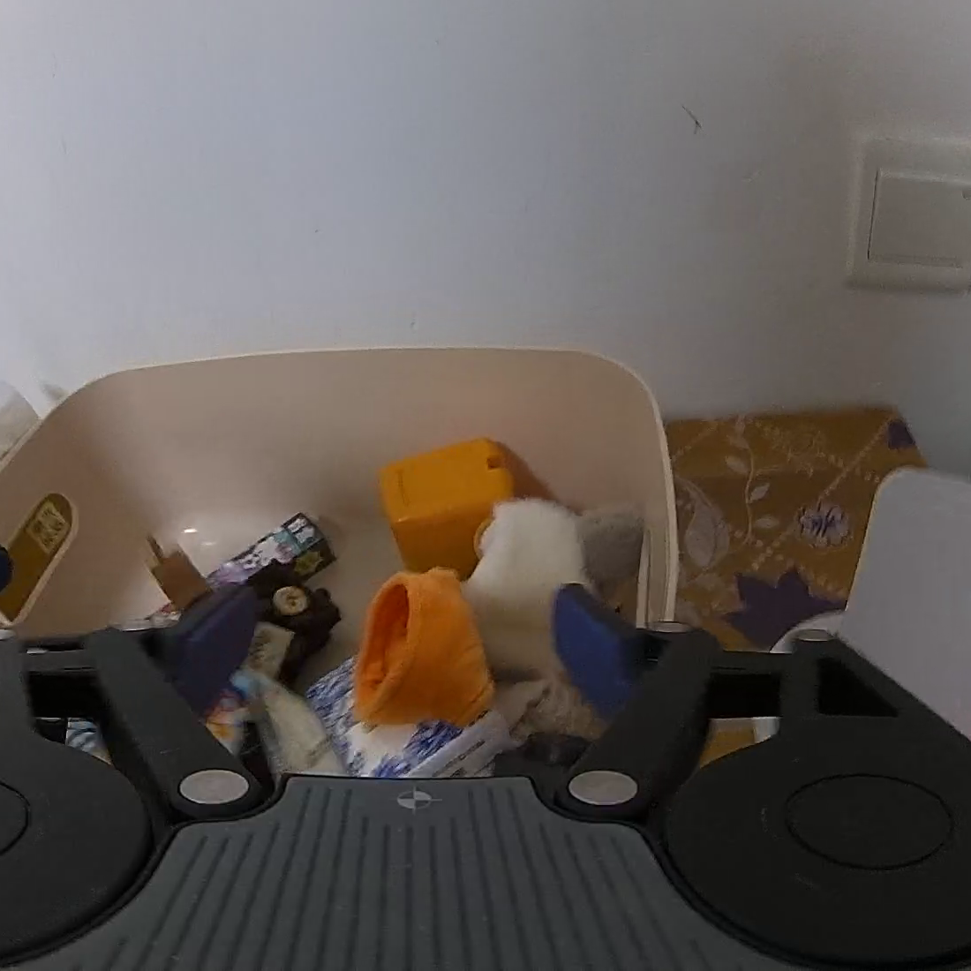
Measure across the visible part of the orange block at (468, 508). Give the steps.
Real size ≈ 5.1 cm
Endpoints: (392, 530), (518, 494)
Size in pixels = √((518 - 392)² + (530 - 494)²) = 131 px
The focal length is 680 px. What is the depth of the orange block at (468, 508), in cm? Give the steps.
Depth = focal length × real size / size in pixels = 680 × 5.1 / 131 = 26.5 cm
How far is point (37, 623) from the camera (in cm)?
31.0
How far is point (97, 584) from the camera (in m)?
0.35
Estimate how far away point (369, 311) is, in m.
0.37
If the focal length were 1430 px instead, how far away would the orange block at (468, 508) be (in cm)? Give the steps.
Depth = focal length × real size / size in pixels = 1430 × 5.1 / 131 = 55.7 cm
